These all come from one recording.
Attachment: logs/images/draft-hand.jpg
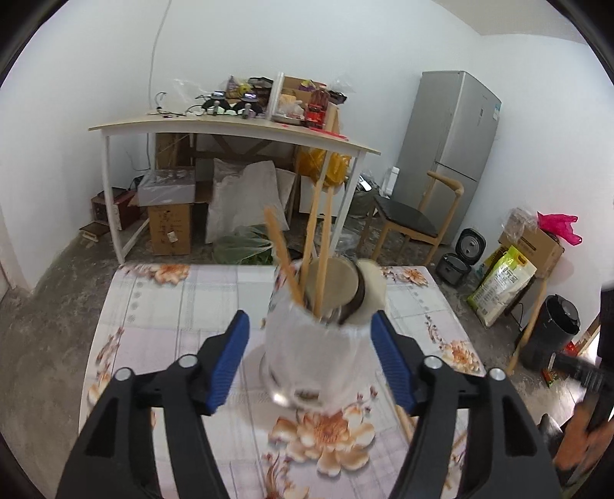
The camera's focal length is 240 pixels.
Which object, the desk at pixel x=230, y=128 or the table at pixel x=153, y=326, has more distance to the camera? The desk
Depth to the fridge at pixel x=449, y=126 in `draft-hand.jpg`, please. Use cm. Approximately 139 cm
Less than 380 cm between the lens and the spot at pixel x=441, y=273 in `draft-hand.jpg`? Yes
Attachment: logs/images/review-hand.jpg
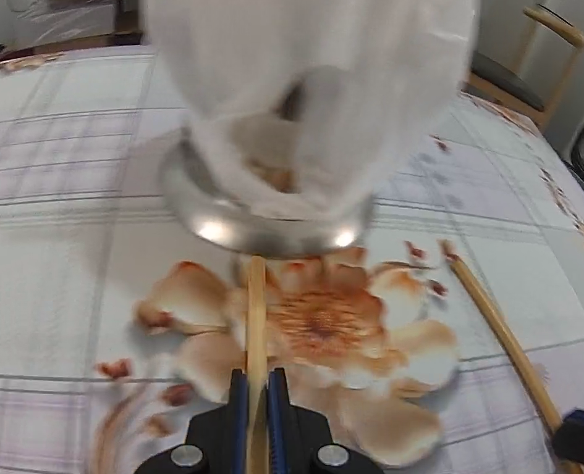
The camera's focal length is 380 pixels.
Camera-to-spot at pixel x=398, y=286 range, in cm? Approximately 18 cm
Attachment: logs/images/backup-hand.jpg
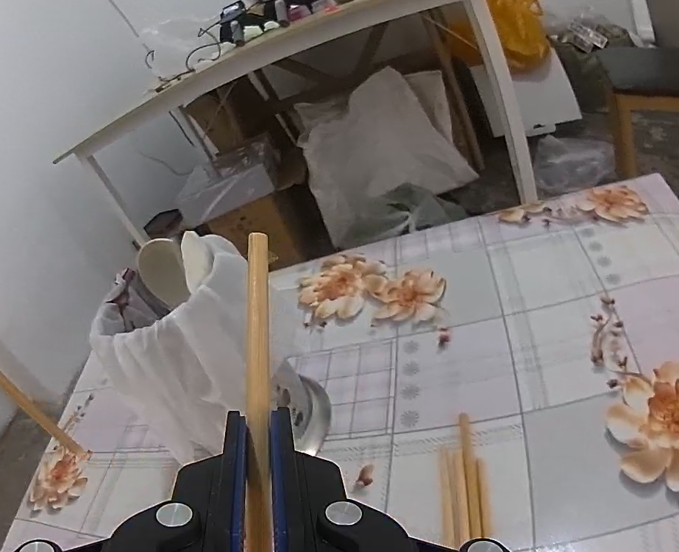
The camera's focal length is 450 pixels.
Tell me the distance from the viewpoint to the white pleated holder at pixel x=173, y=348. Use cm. Approximately 24 cm
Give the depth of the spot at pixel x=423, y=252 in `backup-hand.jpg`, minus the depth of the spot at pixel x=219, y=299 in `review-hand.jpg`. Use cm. 33 cm
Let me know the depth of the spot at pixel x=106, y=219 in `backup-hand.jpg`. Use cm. Approximately 179 cm
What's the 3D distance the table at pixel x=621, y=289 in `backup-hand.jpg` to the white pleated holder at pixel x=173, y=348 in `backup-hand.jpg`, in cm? Approximately 35 cm
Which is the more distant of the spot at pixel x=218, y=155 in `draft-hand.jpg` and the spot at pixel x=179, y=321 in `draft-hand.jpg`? The spot at pixel x=218, y=155 in `draft-hand.jpg`
